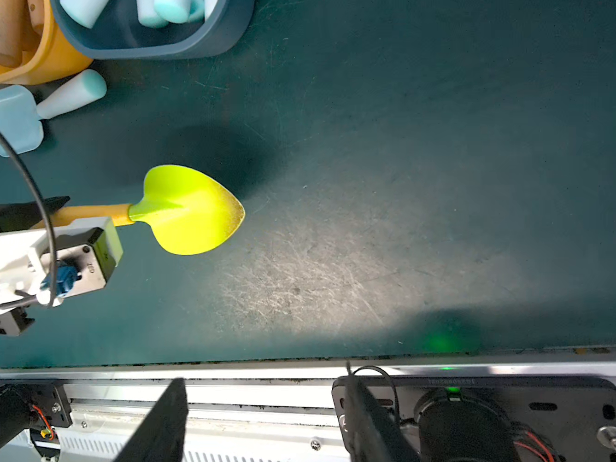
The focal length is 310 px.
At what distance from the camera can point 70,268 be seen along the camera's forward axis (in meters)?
0.17

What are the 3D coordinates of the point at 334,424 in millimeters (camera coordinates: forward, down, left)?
(297, 167, -23)

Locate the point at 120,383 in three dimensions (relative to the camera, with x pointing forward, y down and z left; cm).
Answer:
(37.7, 18.7, 24.6)

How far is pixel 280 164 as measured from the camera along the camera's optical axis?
270mm

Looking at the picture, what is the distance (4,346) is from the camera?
0.43m

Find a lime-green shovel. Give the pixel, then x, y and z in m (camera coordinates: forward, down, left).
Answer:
(194, 211), at (0.222, -0.014, 0.085)

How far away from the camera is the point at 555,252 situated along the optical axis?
244 mm

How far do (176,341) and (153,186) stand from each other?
195 mm

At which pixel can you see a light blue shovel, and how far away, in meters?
(18, 117), 0.313 meters

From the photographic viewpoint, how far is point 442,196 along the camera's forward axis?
250 millimetres

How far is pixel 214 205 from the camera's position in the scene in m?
0.22

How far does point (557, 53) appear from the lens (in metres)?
0.22

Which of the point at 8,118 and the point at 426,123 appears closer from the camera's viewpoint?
the point at 426,123

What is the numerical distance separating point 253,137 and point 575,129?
0.725ft

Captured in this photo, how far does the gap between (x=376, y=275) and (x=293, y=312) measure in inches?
3.28

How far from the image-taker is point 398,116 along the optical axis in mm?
244

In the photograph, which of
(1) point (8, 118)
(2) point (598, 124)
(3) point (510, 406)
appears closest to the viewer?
(2) point (598, 124)

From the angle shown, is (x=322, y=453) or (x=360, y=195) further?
(x=322, y=453)

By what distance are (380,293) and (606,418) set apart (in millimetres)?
158
